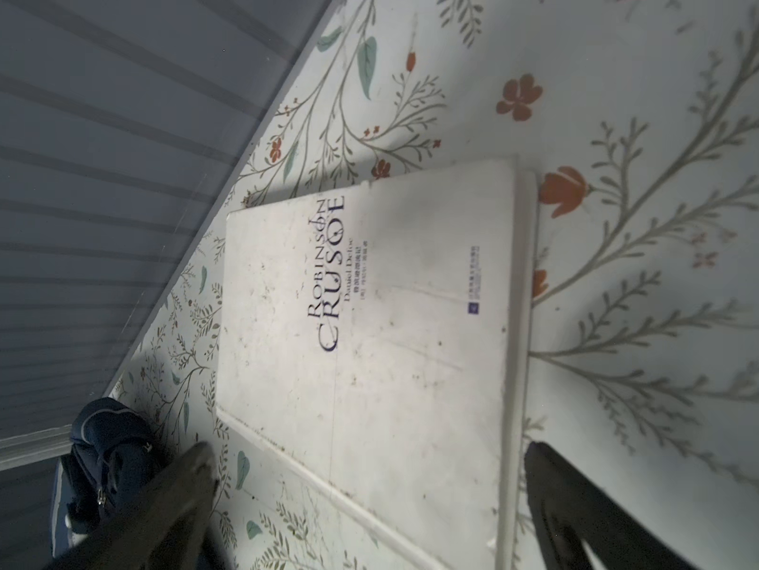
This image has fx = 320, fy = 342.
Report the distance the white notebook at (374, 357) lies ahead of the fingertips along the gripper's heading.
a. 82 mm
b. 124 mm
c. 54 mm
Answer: c. 54 mm
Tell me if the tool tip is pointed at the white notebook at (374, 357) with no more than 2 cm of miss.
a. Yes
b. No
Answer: a. Yes
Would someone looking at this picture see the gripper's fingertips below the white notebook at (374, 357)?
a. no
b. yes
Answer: b. yes
